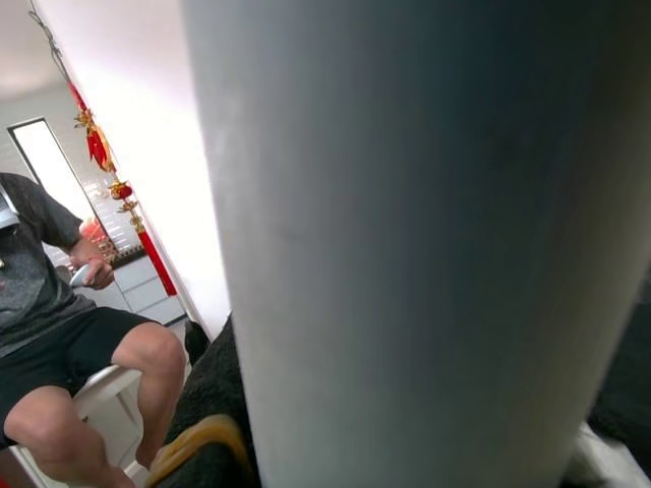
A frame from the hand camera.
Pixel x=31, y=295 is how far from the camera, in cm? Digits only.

102.2

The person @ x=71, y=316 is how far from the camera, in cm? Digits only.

105.2

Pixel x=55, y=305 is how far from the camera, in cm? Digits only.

105.5

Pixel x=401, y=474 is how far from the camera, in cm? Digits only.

6.0

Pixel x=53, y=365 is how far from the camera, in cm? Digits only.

97.8

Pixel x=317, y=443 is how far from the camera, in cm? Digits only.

6.1

